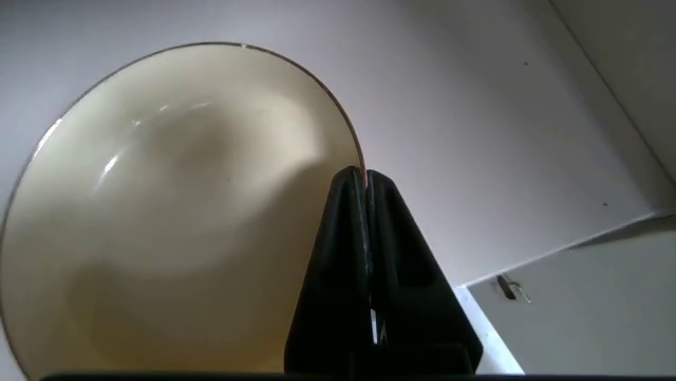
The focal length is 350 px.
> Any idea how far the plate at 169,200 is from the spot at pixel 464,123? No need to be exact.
Approximately 15 centimeters.
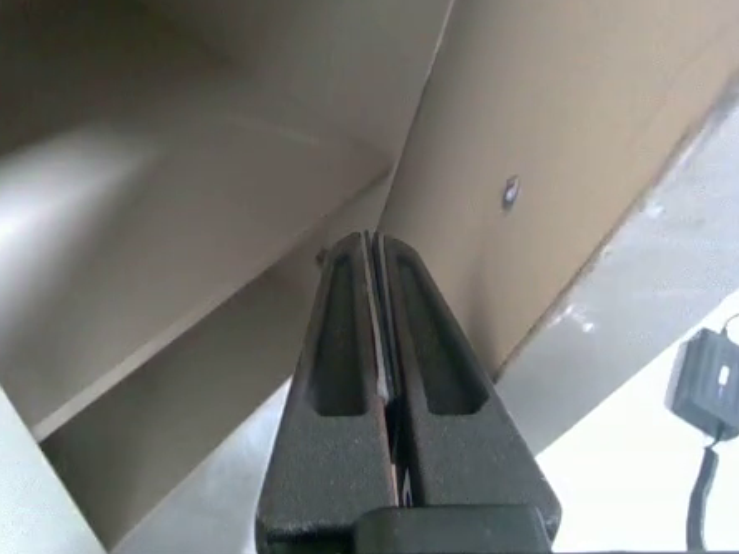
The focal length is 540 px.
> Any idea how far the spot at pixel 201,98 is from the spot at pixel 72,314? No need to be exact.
Approximately 26 centimeters.
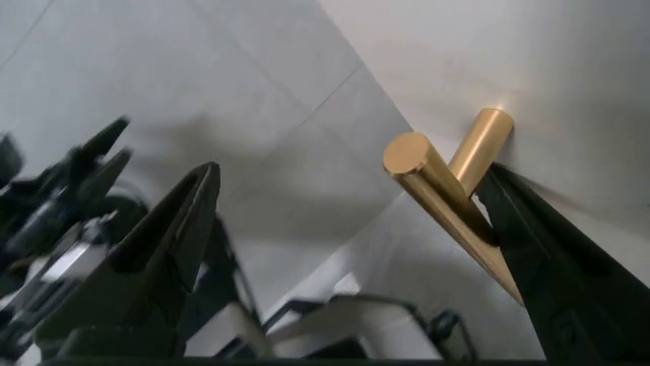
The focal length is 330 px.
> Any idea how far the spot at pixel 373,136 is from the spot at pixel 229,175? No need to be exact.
Approximately 31 centimeters.
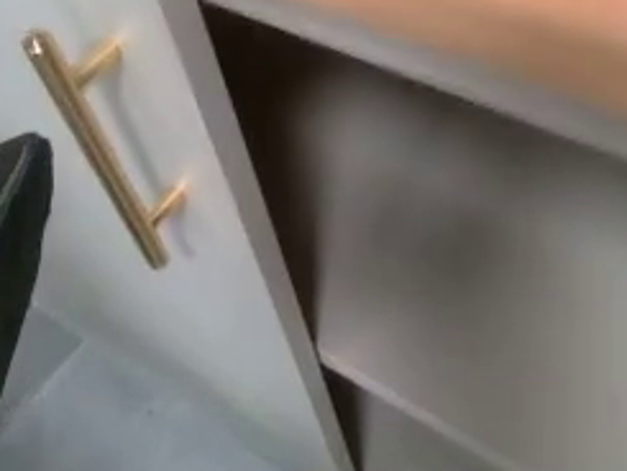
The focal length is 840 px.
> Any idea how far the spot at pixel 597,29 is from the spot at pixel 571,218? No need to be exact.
Approximately 41 centimeters.
